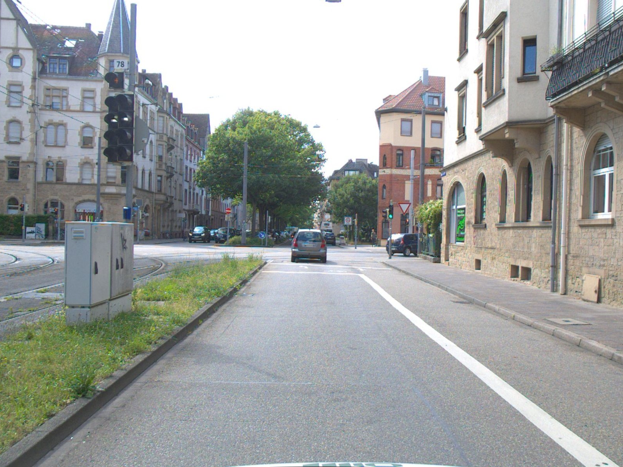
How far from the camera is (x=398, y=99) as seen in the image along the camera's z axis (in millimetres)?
70522

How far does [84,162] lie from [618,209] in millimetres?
59599

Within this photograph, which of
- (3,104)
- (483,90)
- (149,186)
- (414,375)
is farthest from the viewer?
(149,186)

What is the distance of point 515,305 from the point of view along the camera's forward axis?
13690 mm

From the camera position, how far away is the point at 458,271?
2495 cm

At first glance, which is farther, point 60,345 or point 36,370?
point 60,345

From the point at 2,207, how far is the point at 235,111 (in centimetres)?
2975

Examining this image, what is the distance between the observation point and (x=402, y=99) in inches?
2758

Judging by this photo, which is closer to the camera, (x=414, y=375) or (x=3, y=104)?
(x=414, y=375)

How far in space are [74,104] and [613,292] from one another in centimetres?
6093

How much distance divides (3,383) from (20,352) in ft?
4.73

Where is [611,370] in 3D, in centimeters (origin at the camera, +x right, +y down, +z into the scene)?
(361, 157, 752)

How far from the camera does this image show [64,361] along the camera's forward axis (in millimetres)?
6430

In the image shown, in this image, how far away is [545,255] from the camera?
57.8 feet

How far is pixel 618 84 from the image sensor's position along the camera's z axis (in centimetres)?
1265

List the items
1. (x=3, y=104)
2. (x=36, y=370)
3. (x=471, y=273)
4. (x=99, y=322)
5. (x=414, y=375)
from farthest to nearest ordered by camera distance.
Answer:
(x=3, y=104), (x=471, y=273), (x=99, y=322), (x=414, y=375), (x=36, y=370)

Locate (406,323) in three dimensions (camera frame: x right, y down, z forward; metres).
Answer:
(1.64, 1.48, 10.86)

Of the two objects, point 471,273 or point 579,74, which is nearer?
point 579,74

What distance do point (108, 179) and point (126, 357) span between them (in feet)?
199

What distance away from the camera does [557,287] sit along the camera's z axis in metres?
16.8

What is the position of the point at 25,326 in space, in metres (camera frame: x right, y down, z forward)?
(-3.99, 1.24, 8.84)

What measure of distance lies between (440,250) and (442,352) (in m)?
23.4

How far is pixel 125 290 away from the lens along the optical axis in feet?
33.0
